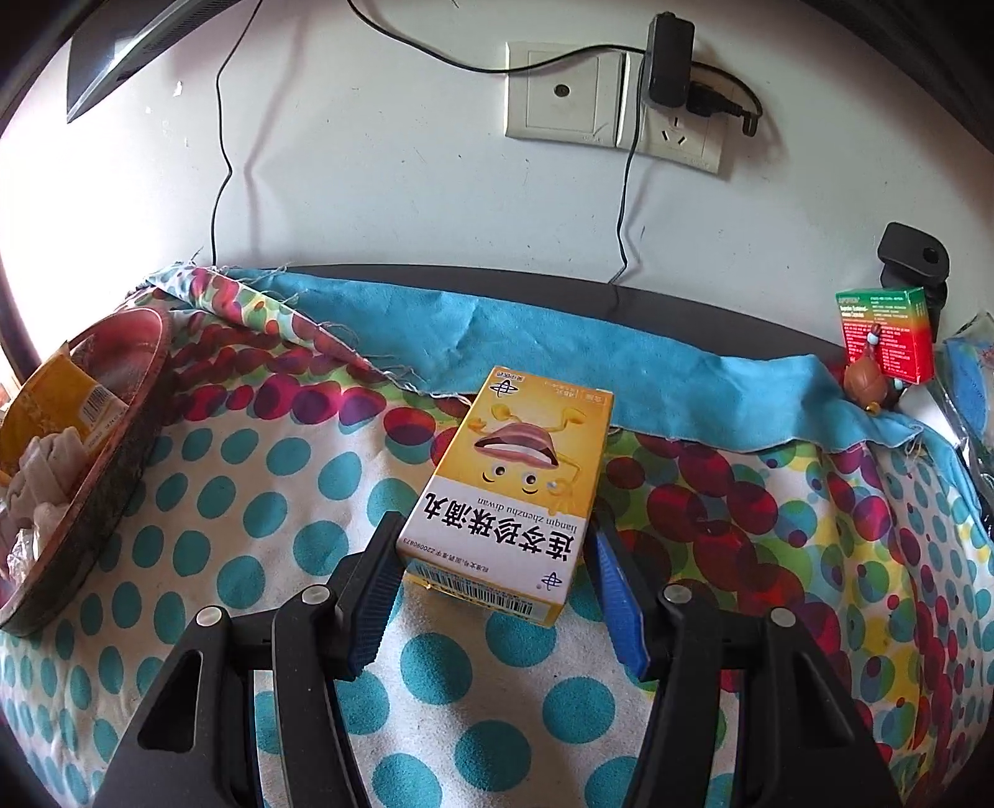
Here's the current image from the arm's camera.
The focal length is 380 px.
Could you tell me the width of the yellow cardboard medicine box? Round it. Spell it out. -> five centimetres
Find the depth of the yellow cardboard medicine box. Round it. Spell it out. -> eleven centimetres
